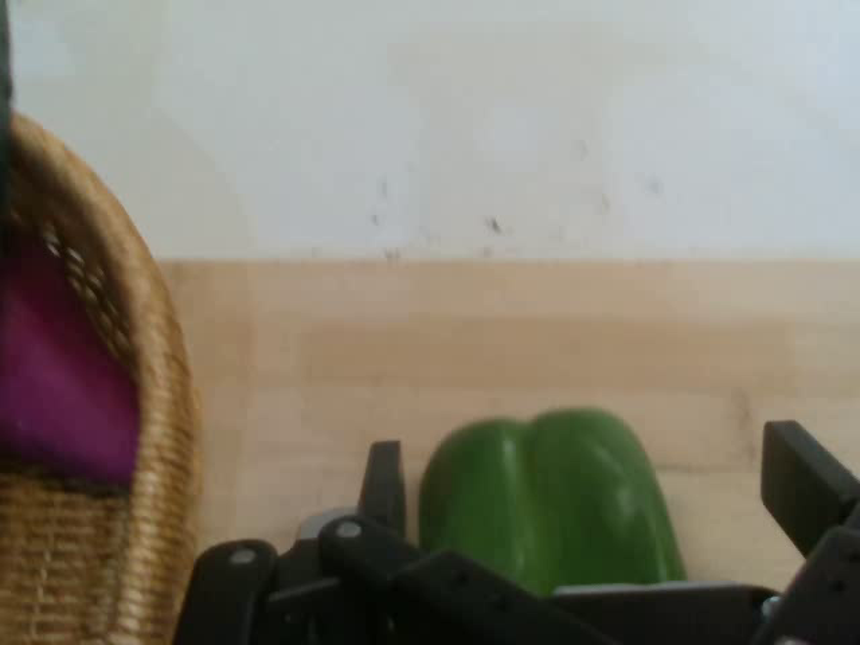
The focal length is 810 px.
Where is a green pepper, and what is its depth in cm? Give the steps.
Pixel: (551, 500)
Endpoints: (420, 515), (660, 491)
Size in pixels = sqrt((660 - 420)^2 + (515 - 491)^2) = 241 px
Physical size: about 5.9 cm
Distance from the camera = focal length * physical size / size in pixels = 810 * 5.9 / 241 = 19.8 cm
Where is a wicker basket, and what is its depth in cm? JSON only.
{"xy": [97, 558], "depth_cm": 25.5}
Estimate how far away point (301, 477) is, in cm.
25.8
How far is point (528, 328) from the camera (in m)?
0.27
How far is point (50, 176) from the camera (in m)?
0.23
